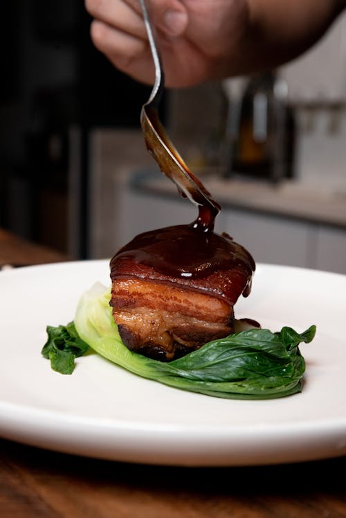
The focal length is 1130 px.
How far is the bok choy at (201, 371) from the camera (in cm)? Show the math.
Edge pixels: (47, 327), (304, 365)
Actual size ≈ 10.9 cm
Size in the image = √((304 - 47)² + (365 - 327)²) = 260 px
Distance from the camera = focal length × actual size / size in the image = 1130 × 10.9 / 260 = 47.4 cm
